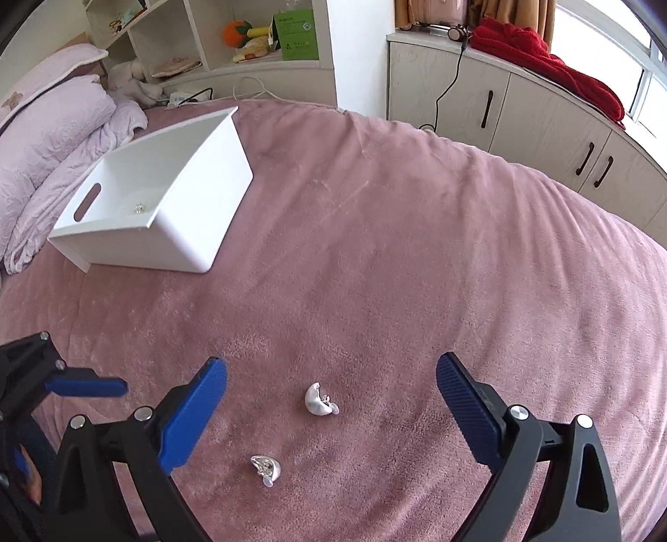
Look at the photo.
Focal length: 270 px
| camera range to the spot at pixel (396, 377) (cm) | 18.4 |
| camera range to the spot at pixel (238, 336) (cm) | 21.4 |
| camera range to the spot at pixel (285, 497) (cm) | 14.4 |
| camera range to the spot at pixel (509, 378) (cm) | 16.6 |
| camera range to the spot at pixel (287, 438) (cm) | 17.0 |
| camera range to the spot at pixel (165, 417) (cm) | 6.3 |
